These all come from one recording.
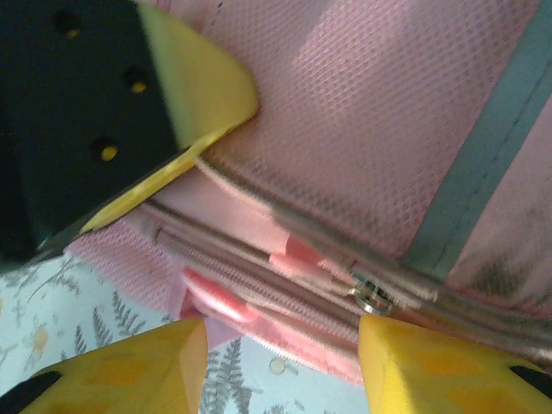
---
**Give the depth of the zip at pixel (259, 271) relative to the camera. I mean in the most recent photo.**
Around 4.5 inches

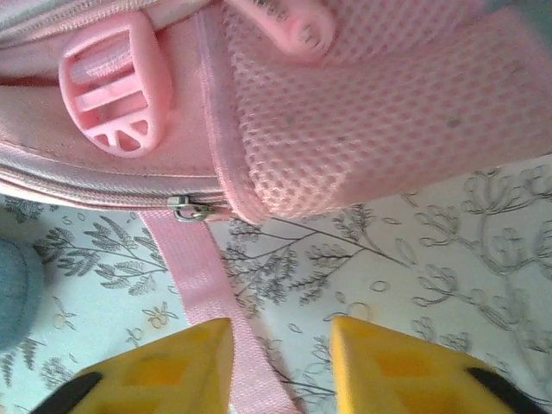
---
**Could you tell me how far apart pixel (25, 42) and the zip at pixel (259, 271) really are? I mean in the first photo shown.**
Around 3.4 inches

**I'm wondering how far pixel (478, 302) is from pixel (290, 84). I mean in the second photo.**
Around 4.1 inches

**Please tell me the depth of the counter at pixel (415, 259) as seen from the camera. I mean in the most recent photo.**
Around 5.1 inches

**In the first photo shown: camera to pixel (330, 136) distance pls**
Around 3.6 inches

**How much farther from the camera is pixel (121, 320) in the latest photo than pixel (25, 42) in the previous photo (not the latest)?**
4.0 inches

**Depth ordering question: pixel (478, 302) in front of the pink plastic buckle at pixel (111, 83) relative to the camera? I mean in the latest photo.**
No

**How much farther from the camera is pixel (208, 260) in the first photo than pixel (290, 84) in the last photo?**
1.1 inches

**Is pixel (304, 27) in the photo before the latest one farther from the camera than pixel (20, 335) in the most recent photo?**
No

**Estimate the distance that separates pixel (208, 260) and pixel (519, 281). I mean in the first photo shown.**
Around 3.6 inches

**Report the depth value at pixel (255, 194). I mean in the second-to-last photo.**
Around 3.7 inches

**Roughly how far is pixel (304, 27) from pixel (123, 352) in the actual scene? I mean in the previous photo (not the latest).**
Around 3.8 inches

